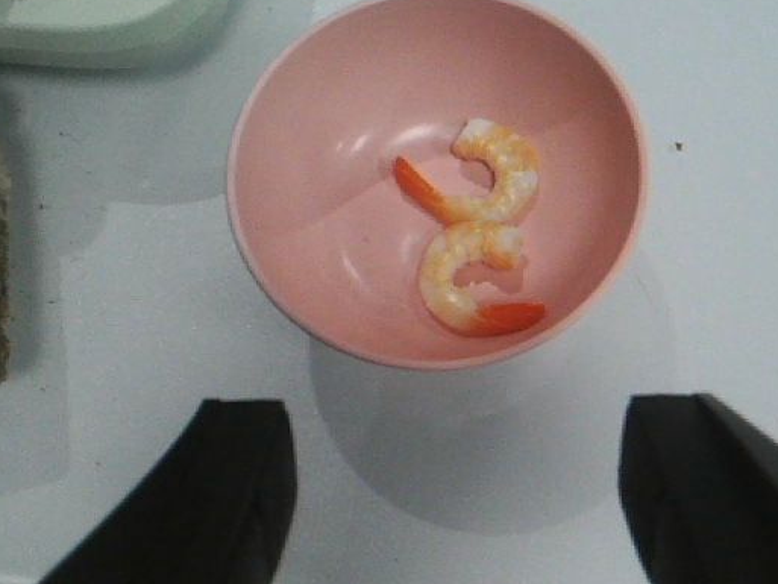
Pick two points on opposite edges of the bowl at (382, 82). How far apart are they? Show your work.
Actual size ~ 13.2 cm
Edges: (228, 178), (645, 178)
Size in pixels = 645 - 228 = 417 px
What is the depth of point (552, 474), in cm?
26.4
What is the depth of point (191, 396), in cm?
27.7
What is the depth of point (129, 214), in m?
0.303
